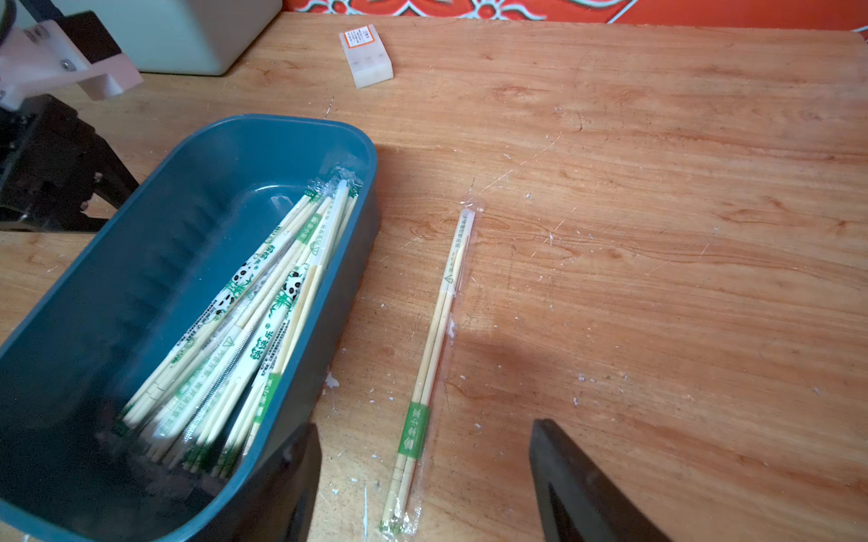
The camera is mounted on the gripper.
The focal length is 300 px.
Input: How far is the small white block displaced vertically from the end effector's aim, in the end effector frame?
Output: 12.9 centimetres up in the tool frame.
Input: What left-right shift would put the TCP in line with the small white block?
Output: Estimate: 7.1 centimetres to the left.
Input: What forward advance puts the fingertips level with the small white block?
Output: Still 36.4 centimetres.
